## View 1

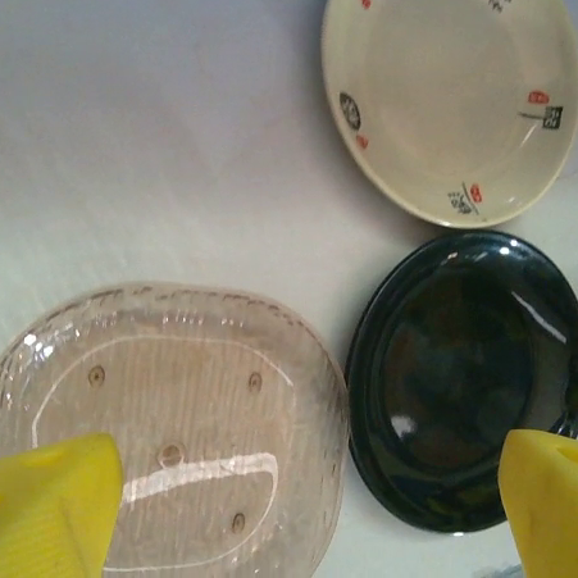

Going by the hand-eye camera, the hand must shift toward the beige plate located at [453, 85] up.
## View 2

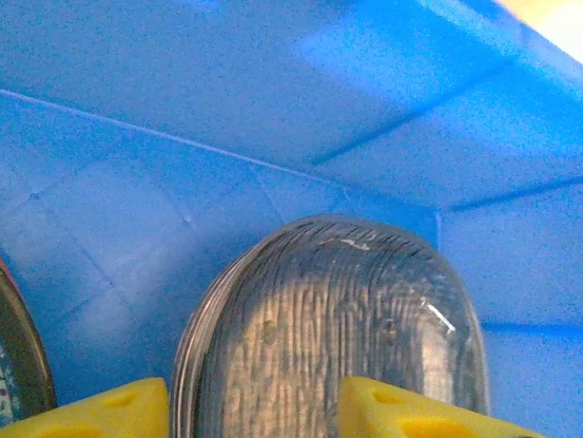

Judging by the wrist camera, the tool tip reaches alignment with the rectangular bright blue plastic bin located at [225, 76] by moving up.
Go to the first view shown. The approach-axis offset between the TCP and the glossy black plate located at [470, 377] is 5.5 in.
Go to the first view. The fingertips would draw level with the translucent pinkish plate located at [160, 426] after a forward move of 3.5 in.
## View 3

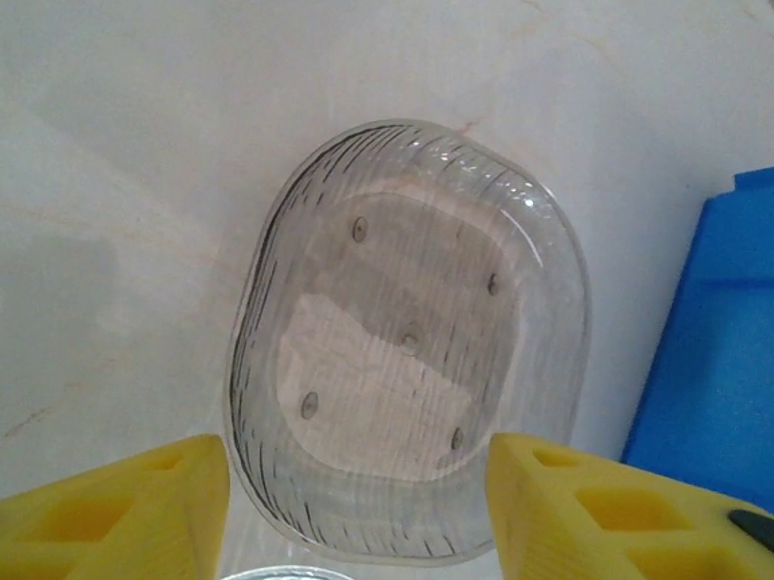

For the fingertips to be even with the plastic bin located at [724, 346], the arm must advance 5.1 in.
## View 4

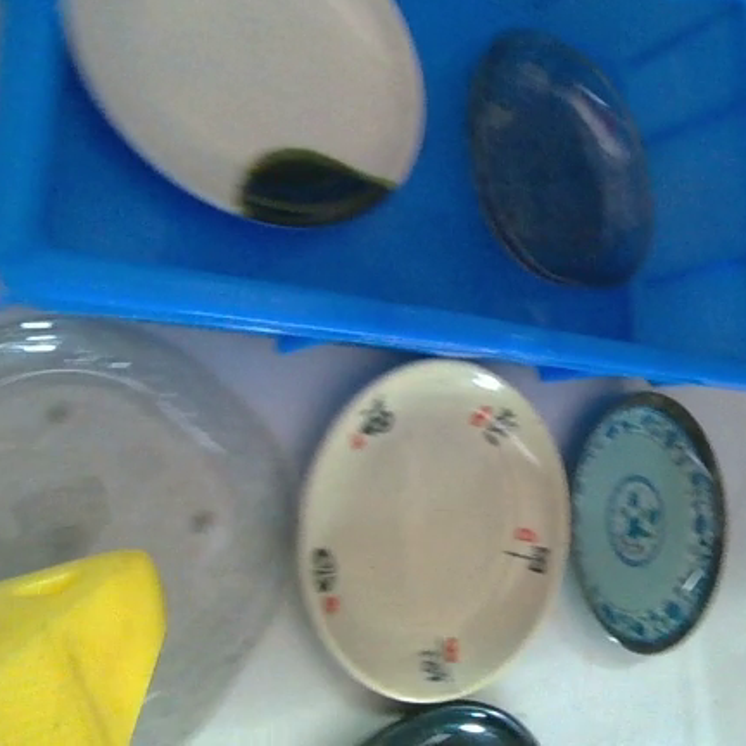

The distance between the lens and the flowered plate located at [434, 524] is 12.7 in.
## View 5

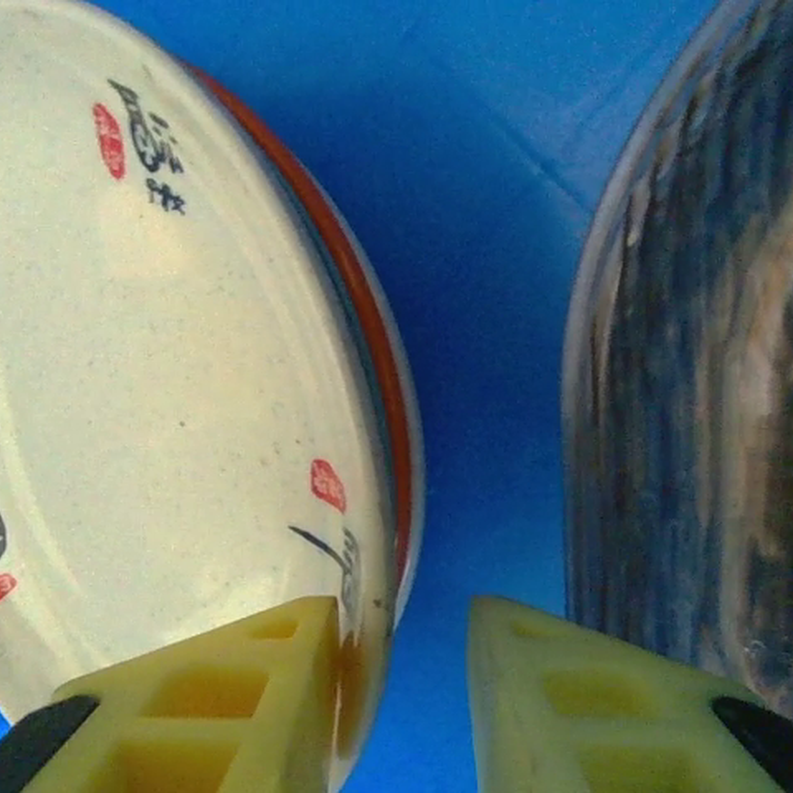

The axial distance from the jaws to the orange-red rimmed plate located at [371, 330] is 0.7 in.
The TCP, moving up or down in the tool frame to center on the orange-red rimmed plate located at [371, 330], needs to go 1.5 in up.
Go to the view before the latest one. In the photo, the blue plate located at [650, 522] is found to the right of the gripper.
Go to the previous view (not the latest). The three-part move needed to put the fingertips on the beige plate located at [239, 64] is 3.9 in to the left, 2.0 in up and 9.2 in forward.
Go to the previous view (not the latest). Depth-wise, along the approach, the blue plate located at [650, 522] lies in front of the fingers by 10.2 in.
